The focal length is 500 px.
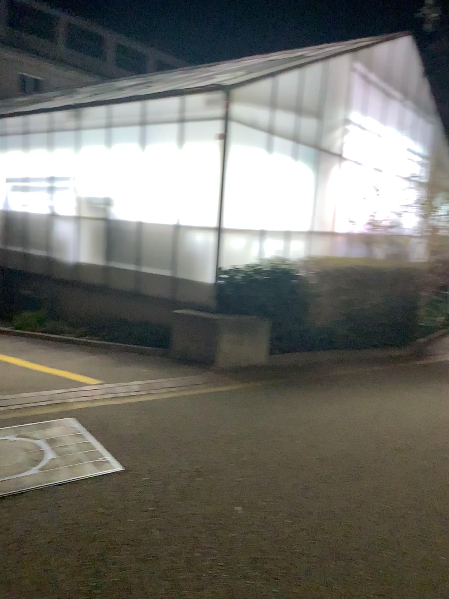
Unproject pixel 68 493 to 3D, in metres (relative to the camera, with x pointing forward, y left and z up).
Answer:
(3.15, 0.99, -1.27)

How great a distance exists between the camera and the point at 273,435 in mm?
4410

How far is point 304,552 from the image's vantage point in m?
2.77

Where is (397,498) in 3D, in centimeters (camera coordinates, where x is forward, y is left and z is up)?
(345, -121, -143)

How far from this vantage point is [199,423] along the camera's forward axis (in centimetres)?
453

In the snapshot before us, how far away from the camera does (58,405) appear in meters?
4.45

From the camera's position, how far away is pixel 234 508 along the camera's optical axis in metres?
3.16

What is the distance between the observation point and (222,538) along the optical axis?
9.28 ft

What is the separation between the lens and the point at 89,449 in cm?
376

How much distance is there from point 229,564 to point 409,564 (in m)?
1.01

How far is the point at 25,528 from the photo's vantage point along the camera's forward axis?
276 cm

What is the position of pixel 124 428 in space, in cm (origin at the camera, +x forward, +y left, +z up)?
(423, 85, -115)

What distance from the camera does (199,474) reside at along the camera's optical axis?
357 cm

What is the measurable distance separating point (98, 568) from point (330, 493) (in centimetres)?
167
